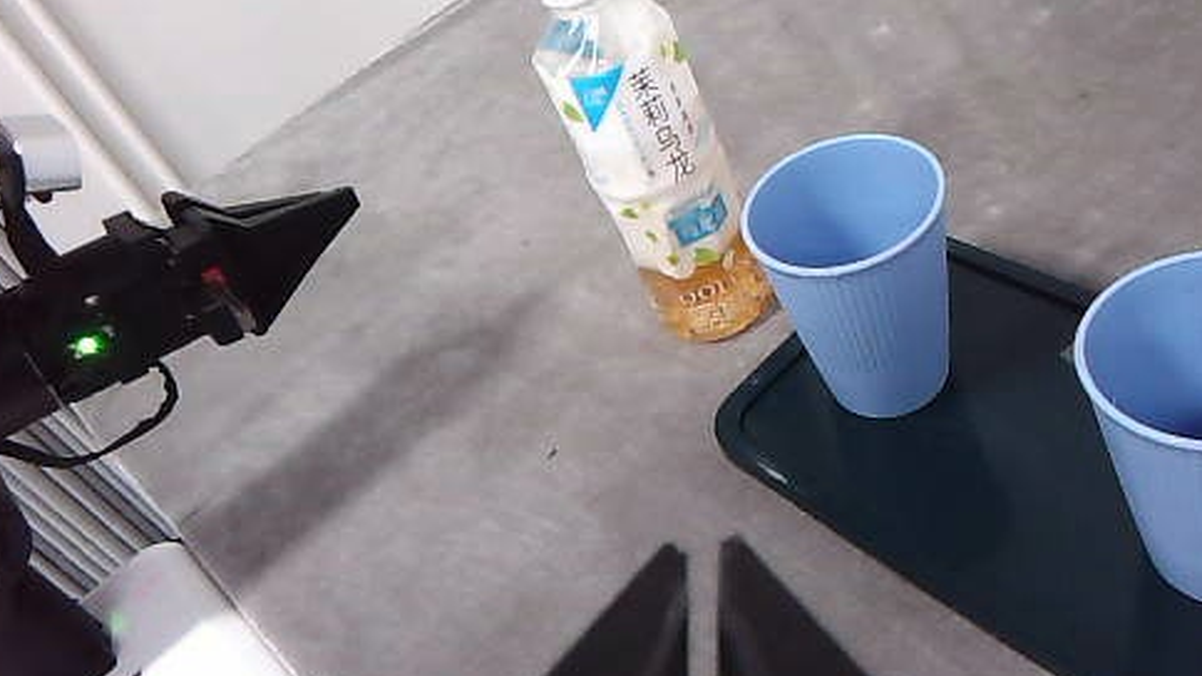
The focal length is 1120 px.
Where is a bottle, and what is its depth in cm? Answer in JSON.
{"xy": [614, 70], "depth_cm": 45.7}
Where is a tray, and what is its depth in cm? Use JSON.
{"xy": [984, 493], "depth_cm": 45.6}
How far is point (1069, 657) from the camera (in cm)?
39.8
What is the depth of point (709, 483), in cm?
50.7
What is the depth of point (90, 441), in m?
0.680
